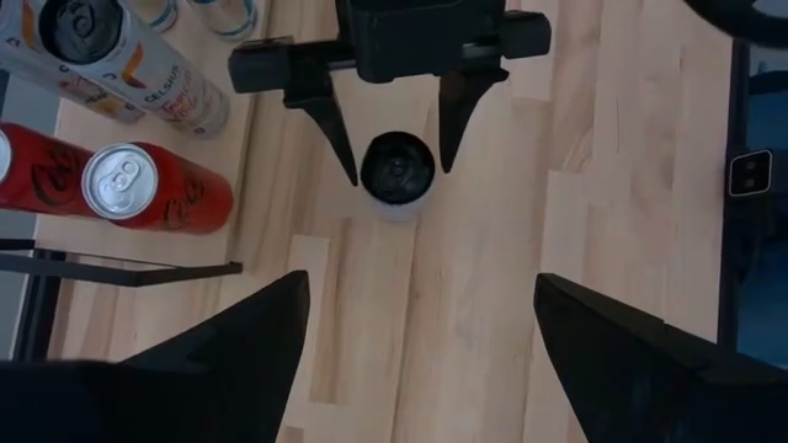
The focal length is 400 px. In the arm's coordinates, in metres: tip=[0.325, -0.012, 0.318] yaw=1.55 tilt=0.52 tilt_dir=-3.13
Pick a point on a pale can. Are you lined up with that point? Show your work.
Pale can: at (28, 62)
Where the gripper would land: (414, 293)
Gap right in the picture ≈ -0.276 m
Gap up in the picture ≈ 0.164 m
Picture right, in the arm's axes = (cos(yaw), sin(yaw)) = (cos(1.55), sin(1.55)) = (0.021, 1.000)
Picture up, in the arm's axes = (-sin(yaw), cos(yaw)) = (-1.000, 0.021)
Move = gap right · picture right + gap up · picture up = -0.276 · (0.021, 1.000) + 0.164 · (-1.000, 0.021) = (-0.170, -0.273) m
Target = tip + move = (0.325, -0.012) + (-0.170, -0.273) = (0.155, -0.285) m
Distance to move = √((-0.170)² + (-0.273)²) = 0.322 m
Lined up (within 0.02 m)? 0.322 ≥ 0.02, so no
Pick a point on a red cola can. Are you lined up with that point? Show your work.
Red cola can: at (42, 161)
Where the gripper would land: (414, 293)
Gap right in the picture ≈ -0.278 m
Gap up in the picture ≈ 0.097 m
Picture right, in the arm's axes = (cos(yaw), sin(yaw)) = (cos(1.55), sin(1.55)) = (0.021, 1.000)
Picture up, in the arm's axes = (-sin(yaw), cos(yaw)) = (-1.000, 0.021)
Move = gap right · picture right + gap up · picture up = -0.278 · (0.021, 1.000) + 0.097 · (-1.000, 0.021) = (-0.103, -0.276) m
Target = tip + move = (0.325, -0.012) + (-0.103, -0.276) = (0.222, -0.288) m
Distance to move = √((-0.103)² + (-0.276)²) = 0.295 m
Lined up (within 0.02 m)? 0.295 ≥ 0.02, so no
